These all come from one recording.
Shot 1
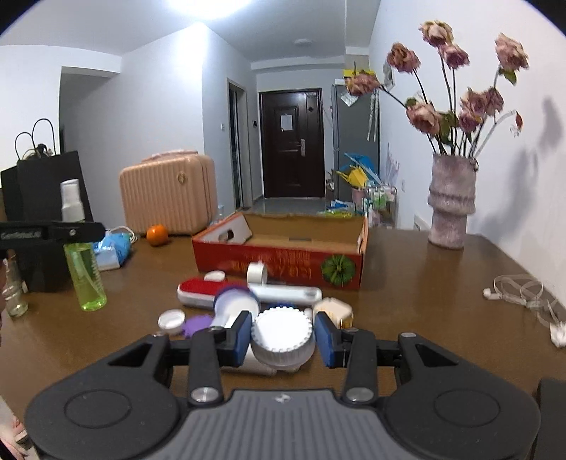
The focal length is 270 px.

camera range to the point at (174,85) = 247 centimetres
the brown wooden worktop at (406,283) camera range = 45 centimetres
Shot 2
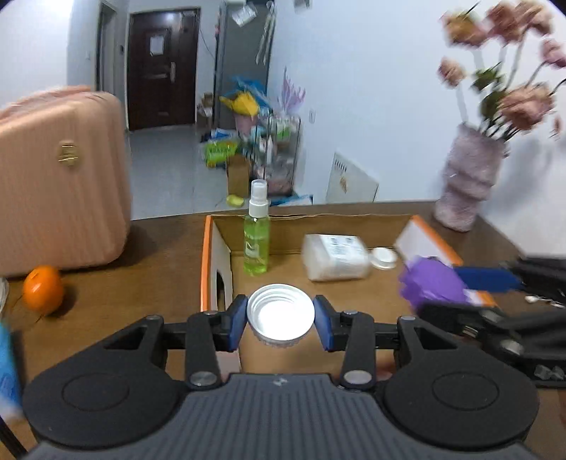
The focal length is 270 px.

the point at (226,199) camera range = 206 centimetres
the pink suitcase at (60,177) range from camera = 22 centimetres
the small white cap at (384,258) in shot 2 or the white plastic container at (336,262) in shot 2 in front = the white plastic container
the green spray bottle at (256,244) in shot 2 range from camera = 32 centimetres
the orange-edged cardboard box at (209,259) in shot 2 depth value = 27 centimetres
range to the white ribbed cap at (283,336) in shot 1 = 13 centimetres
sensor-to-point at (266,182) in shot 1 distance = 498 centimetres
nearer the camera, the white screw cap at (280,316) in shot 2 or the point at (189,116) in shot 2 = the white screw cap at (280,316) in shot 2
